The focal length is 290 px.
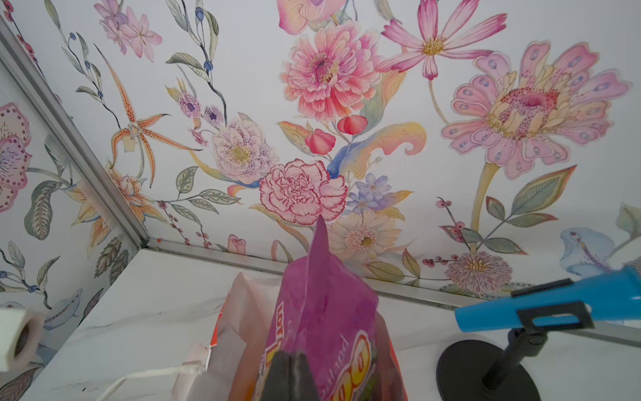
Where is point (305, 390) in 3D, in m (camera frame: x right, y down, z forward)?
(-0.004, 0.046, 0.073)

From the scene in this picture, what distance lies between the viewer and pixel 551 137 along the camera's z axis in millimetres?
352

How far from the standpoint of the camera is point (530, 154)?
369mm

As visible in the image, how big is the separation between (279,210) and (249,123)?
0.16 m

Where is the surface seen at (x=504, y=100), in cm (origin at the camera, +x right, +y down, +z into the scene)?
(19.6, -10.1, 33.7)

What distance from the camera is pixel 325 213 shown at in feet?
1.63

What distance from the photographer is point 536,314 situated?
266 millimetres

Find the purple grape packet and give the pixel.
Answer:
(324, 303)

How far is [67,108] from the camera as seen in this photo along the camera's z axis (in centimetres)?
47.2

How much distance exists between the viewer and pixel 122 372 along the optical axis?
0.44 metres

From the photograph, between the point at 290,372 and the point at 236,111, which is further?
the point at 236,111

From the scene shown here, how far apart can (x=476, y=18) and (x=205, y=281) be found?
0.56m

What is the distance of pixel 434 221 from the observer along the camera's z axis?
18.14 inches

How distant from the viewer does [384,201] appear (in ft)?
1.50

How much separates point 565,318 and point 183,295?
1.816 feet

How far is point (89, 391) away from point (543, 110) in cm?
72.4

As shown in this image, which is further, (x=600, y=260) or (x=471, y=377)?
(x=600, y=260)
